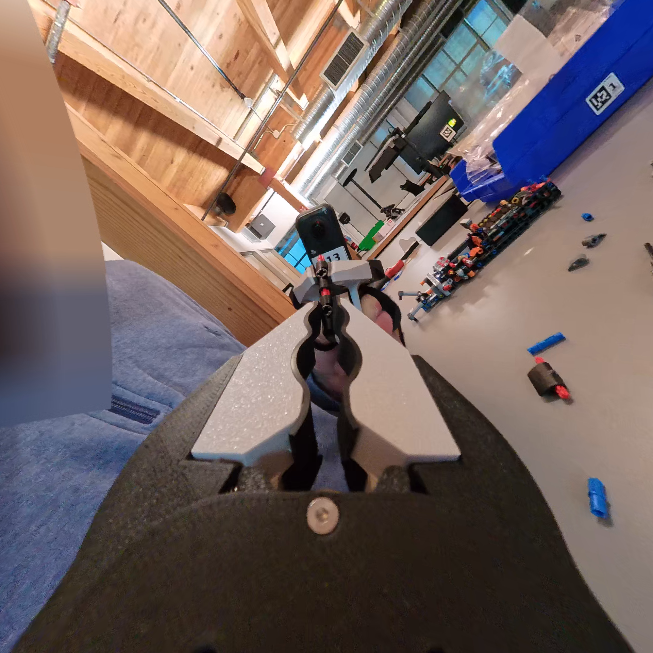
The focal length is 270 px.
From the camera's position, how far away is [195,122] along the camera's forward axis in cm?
296.3

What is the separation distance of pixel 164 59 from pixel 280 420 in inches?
156.27

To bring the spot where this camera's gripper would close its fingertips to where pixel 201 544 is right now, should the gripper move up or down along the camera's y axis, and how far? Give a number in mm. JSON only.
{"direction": "down", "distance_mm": 51}

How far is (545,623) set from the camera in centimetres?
3.8

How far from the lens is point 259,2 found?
2549mm

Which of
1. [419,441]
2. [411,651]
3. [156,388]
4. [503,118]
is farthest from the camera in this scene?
[503,118]

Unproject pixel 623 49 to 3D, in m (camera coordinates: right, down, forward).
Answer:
(0.399, -0.371, 0.367)

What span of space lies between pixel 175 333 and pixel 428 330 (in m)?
0.317

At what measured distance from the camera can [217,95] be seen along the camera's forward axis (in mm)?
3459

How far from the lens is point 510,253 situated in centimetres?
35.2

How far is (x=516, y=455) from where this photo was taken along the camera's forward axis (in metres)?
0.064

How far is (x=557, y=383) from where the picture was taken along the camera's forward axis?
0.553 ft

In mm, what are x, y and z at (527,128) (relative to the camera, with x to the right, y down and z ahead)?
(297, -292, 404)

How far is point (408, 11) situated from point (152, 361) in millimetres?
7246

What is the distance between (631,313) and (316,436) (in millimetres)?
251

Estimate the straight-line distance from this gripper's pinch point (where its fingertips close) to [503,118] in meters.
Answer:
0.561

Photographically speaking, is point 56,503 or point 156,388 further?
point 156,388

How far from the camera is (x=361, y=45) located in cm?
375.2

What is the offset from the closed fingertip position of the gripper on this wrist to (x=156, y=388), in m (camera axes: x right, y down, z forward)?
(-0.143, 0.067, 0.076)

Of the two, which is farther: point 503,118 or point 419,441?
point 503,118

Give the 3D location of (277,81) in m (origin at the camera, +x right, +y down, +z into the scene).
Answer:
(-0.744, -3.689, 4.119)

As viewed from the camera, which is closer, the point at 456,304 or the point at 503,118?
the point at 456,304

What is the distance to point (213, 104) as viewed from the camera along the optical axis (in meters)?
3.508

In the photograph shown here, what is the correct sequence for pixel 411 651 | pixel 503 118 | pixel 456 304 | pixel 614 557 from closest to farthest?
pixel 411 651 → pixel 614 557 → pixel 456 304 → pixel 503 118

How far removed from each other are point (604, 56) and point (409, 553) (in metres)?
0.632

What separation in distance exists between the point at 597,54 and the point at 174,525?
648 mm

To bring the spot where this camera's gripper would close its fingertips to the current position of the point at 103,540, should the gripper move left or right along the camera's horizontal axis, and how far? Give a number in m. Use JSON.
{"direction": "left", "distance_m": 0.041}
